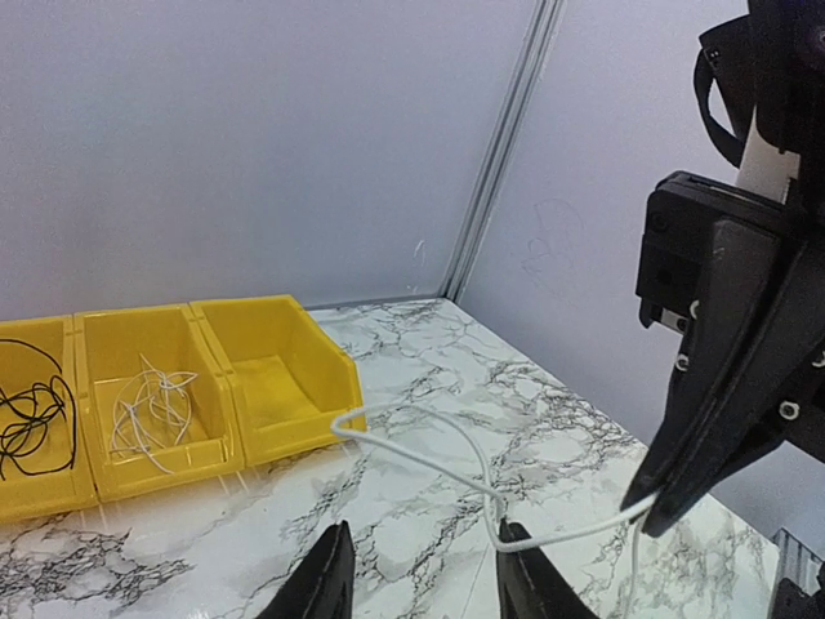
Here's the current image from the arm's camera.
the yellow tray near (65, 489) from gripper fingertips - 11 in.
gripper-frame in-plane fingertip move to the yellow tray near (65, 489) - Left by 10 in, down by 4 in.
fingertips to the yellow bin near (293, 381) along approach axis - 13 in.
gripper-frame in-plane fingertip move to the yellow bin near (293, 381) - Left by 6 in, down by 7 in.
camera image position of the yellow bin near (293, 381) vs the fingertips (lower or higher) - Higher.
